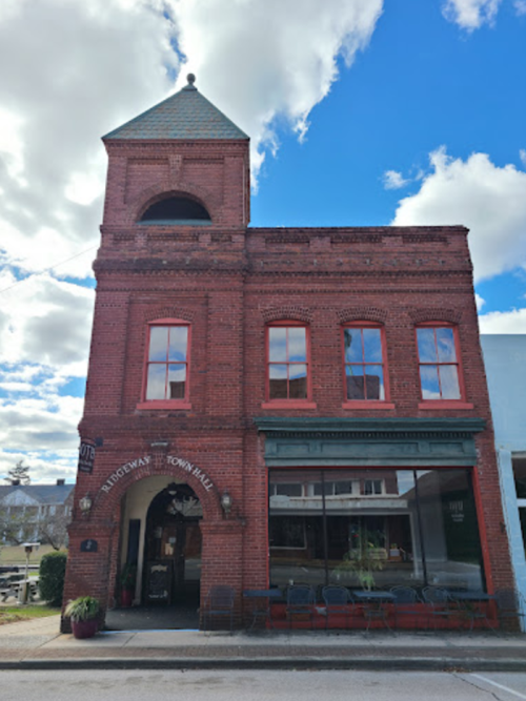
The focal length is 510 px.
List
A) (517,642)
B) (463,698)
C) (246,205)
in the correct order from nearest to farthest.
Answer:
(463,698), (517,642), (246,205)

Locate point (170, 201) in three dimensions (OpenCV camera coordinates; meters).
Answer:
(-2.66, -4.32, 14.63)

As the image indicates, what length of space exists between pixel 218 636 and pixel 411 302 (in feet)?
28.9

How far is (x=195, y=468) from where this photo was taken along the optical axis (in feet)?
37.2

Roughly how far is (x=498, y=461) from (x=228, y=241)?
8436 mm

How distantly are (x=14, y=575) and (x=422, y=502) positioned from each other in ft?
57.2

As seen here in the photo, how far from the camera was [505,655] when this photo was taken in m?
8.91

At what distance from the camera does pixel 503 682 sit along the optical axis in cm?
779

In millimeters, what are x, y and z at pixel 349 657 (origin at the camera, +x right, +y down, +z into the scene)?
(1470, 5202, 8570)

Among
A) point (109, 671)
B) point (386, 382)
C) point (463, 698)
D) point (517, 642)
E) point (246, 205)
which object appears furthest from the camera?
point (246, 205)

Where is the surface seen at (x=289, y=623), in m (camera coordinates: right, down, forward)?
(0.56, 5.73, 10.59)

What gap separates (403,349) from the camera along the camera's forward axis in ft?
41.0

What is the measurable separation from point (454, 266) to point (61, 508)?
6627cm

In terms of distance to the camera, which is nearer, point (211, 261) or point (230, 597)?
point (230, 597)

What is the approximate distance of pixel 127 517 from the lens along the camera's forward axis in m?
14.2

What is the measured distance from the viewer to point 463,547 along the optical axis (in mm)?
11391

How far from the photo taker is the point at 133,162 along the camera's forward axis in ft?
45.5

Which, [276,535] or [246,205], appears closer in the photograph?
[276,535]

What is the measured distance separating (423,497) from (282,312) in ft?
18.0

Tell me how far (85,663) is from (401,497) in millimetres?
7183

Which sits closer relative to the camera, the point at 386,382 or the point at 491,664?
the point at 491,664

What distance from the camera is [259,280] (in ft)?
42.4

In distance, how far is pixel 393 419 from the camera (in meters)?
11.7
